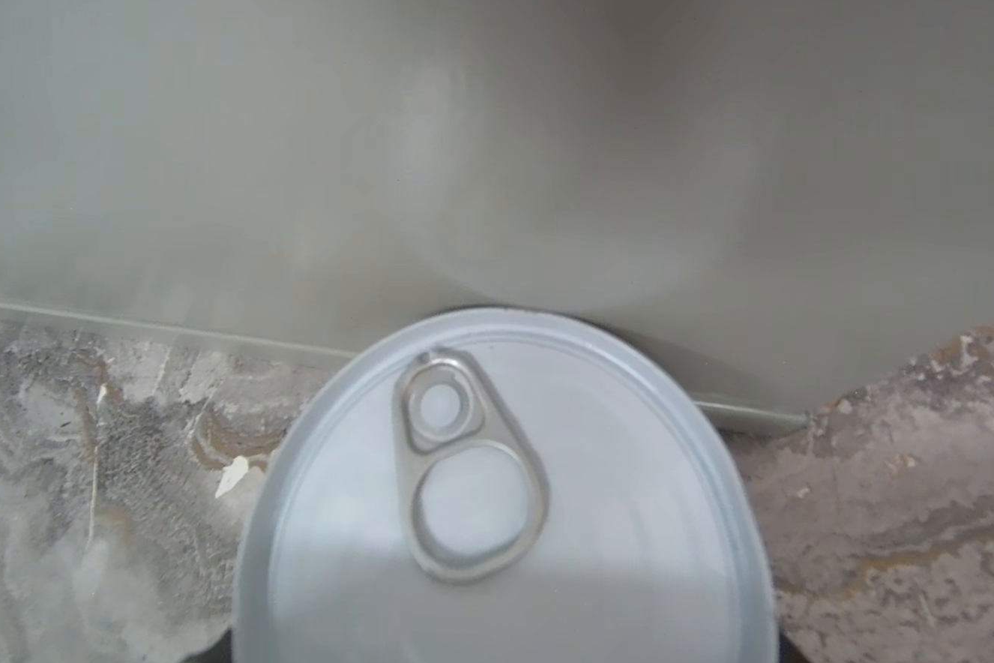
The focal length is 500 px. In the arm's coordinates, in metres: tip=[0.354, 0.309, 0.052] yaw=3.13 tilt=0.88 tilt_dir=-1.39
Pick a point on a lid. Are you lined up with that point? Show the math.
Lid: pixel (504, 590)
Where the gripper would land if lowered vertically: (492, 601)
Error right in the image: about 0.007 m
Error up in the image: about 0.003 m
Image right, in the arm's axes = (cos(yaw), sin(yaw)) = (cos(3.13), sin(3.13)) = (-1.000, 0.012)
Image up, in the arm's axes = (-sin(yaw), cos(yaw)) = (-0.012, -1.000)
Move = error right * image right + error up * image up = 0.007 * (-1.000, 0.012) + 0.003 * (-0.012, -1.000) = (-0.007, -0.003) m
New position = tip + move = (0.354, 0.309) + (-0.007, -0.003) = (0.347, 0.306) m
Length of the move = sqrt((-0.007)^2 + (-0.003)^2) = 0.008 m
Lined up (within 0.02 m)? 0.008 < 0.02, so yes
